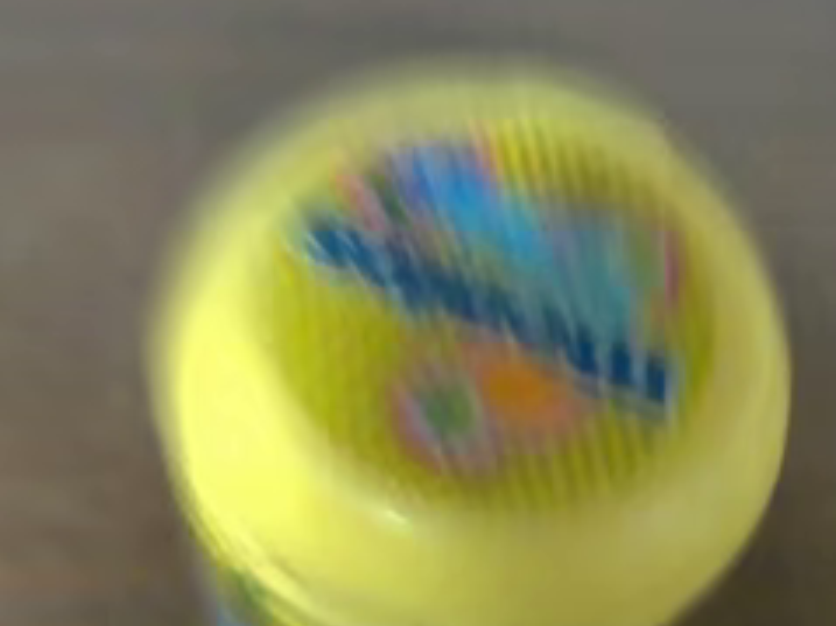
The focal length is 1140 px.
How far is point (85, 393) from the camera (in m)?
0.198
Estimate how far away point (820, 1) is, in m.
0.251
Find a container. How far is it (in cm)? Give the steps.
Position in the image: (473, 344)
Edges: (178, 493), (781, 337)
Size in pixels = sqrt((781 - 178)^2 + (493 - 337)^2) = 623 px
Physical size ≈ 5.3 cm
Distance from the camera = focal length * physical size / size in pixels = 1140 * 5.3 / 623 = 9.7 cm
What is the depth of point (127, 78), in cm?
23.3
